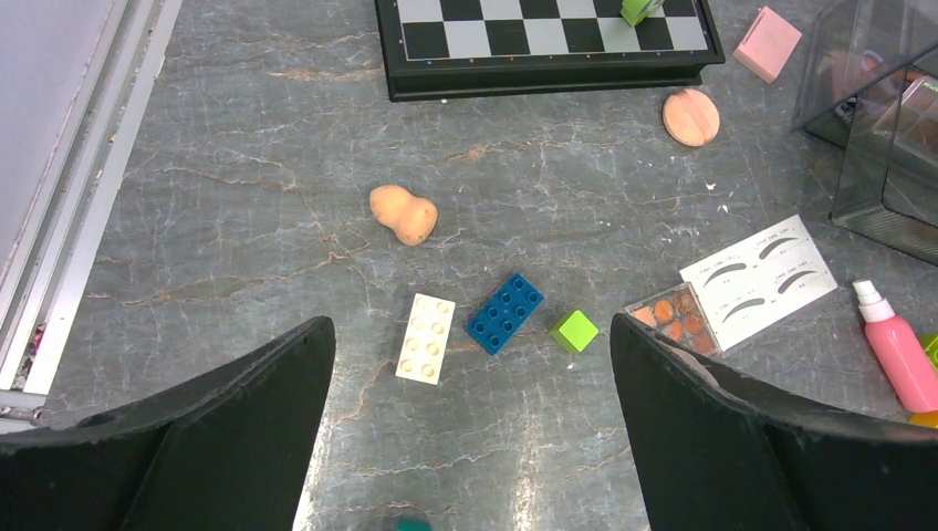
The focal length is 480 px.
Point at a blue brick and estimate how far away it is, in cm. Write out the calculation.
Position in the image: (499, 320)
Endpoints: (479, 342), (530, 286)
Size in pixels = √((530 - 479)² + (342 - 286)²) = 76 px
Actual size ≈ 6.2 cm
Depth = focal length × actual size / size in pixels = 480 × 6.2 / 76 = 39.2 cm
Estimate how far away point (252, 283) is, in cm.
36.3
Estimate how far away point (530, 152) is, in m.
0.431
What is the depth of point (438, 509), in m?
0.352
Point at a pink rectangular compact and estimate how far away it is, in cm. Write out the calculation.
Position in the image: (767, 47)
Endpoints: (747, 32), (788, 57)
Size in pixels = √((788 - 747)² + (57 - 32)²) = 48 px
Actual size ≈ 5.1 cm
Depth = focal length × actual size / size in pixels = 480 × 5.1 / 48 = 51.0 cm
